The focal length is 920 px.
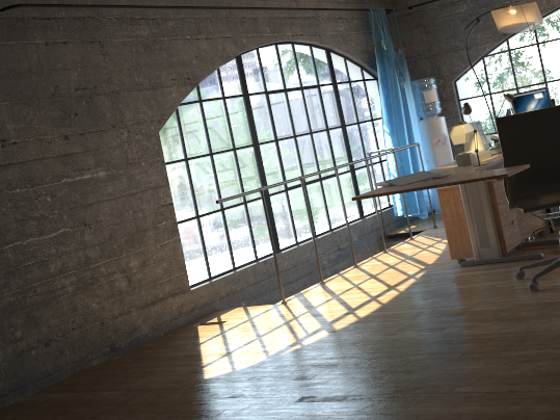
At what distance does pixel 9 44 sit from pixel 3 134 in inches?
22.7

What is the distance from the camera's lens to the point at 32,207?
5640mm

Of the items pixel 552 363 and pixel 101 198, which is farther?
pixel 101 198

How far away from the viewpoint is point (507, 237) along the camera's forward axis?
21.3ft

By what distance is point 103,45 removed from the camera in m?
6.29

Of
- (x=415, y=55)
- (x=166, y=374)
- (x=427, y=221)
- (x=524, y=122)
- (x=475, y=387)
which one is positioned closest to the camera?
(x=475, y=387)

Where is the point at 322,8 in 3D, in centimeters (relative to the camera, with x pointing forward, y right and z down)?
(855, 40, -190)

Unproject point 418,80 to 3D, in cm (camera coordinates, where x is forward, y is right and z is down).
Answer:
(980, 150, -140)

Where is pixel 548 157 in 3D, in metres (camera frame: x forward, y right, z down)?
(5.68, 1.67, -0.33)

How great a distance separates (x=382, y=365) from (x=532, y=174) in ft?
6.27

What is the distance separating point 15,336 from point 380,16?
5595 millimetres

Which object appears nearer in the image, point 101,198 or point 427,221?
point 101,198

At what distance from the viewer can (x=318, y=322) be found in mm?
5751

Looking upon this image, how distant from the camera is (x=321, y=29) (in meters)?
8.79

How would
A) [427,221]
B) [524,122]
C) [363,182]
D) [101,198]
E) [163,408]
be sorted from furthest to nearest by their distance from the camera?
[363,182] → [427,221] → [101,198] → [524,122] → [163,408]

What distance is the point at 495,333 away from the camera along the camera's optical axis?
15.2 ft

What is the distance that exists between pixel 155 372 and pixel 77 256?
1004mm

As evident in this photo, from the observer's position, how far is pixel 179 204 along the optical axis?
3700 centimetres

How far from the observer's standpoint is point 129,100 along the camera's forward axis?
6446mm

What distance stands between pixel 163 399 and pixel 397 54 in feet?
19.5

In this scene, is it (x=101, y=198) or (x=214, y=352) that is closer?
(x=214, y=352)

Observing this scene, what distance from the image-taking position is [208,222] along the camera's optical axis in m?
37.2

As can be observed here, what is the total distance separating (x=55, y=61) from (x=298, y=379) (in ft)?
8.92
